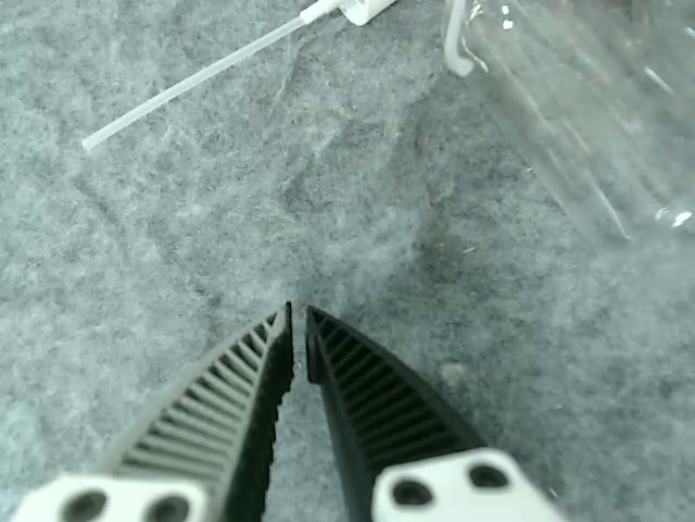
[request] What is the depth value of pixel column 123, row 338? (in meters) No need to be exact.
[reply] 0.15 meters
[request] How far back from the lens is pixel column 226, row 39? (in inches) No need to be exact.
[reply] 6 inches
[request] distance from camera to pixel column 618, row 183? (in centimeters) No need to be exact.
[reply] 14 centimeters
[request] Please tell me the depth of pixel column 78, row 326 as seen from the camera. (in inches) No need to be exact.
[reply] 6 inches
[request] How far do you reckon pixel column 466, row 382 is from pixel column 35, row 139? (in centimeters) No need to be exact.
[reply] 16 centimeters
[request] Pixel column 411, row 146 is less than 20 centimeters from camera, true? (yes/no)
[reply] Yes
